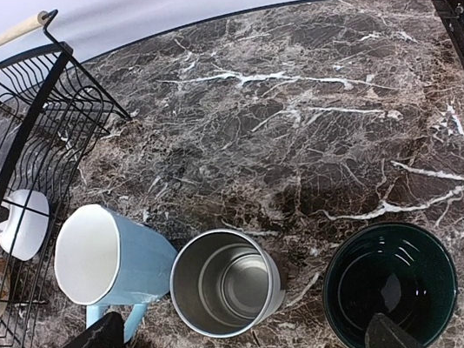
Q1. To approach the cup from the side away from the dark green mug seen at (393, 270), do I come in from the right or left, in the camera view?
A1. left

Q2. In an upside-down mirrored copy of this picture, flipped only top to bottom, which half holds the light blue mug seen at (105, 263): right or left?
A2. left

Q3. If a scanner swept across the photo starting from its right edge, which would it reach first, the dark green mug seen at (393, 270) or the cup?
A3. the dark green mug

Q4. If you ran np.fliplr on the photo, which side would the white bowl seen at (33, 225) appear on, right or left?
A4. right

